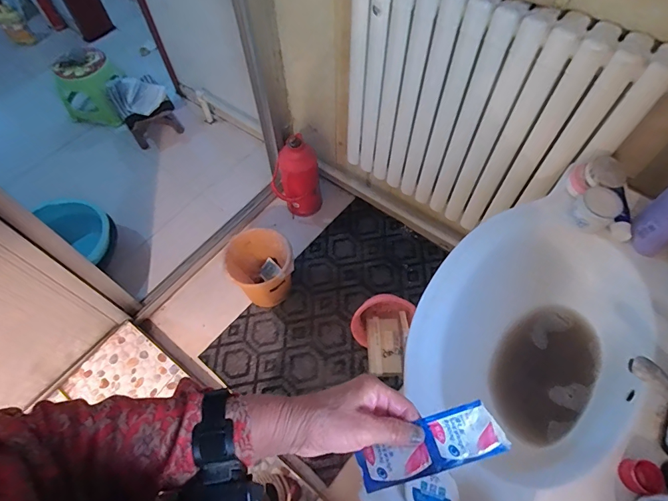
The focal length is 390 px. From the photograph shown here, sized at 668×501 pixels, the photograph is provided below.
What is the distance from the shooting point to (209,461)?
1.104ft

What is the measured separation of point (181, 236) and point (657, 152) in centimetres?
176.1

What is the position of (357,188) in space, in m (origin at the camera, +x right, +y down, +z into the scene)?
(0.107, -0.286, 1.780)

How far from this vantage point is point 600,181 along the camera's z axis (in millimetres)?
790

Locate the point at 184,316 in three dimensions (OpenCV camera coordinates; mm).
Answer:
(-599, 265, 1552)

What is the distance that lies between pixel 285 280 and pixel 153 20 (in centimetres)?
163.1

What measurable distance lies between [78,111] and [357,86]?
1632 mm

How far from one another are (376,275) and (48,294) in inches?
46.97

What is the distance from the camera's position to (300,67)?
1.49 m

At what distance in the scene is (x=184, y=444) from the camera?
12.95 inches

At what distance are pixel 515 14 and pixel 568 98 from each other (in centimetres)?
21.2

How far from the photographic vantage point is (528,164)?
3.363ft

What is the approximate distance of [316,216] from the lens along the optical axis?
1852 millimetres

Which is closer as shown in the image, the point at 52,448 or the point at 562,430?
the point at 52,448

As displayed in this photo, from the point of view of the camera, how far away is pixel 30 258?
1.17m

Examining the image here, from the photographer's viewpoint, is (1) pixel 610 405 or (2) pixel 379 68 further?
(2) pixel 379 68

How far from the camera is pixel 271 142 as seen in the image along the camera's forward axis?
5.717 feet

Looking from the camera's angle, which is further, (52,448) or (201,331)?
(201,331)

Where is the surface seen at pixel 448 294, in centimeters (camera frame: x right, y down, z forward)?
(21.4, 8.2, 72.6)

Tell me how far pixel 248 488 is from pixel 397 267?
4.611ft

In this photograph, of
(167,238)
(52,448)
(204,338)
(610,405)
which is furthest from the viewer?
(167,238)

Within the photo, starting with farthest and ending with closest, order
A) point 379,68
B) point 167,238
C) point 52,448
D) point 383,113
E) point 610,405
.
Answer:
point 167,238, point 383,113, point 379,68, point 610,405, point 52,448

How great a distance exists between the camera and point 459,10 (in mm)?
858
